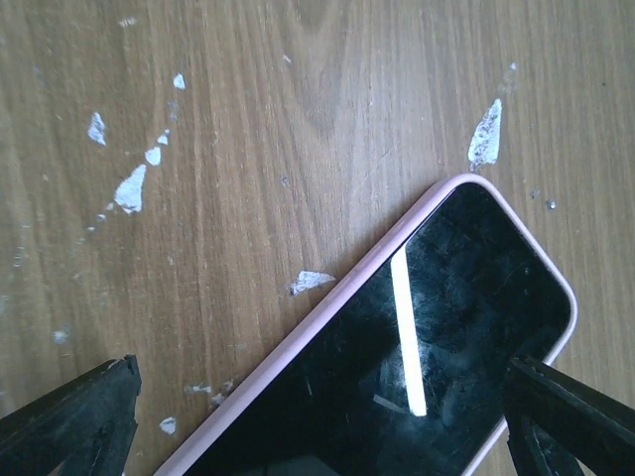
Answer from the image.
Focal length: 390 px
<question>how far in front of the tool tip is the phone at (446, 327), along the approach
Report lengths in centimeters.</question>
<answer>3.2 centimeters.</answer>
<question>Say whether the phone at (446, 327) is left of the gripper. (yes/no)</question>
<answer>No.</answer>
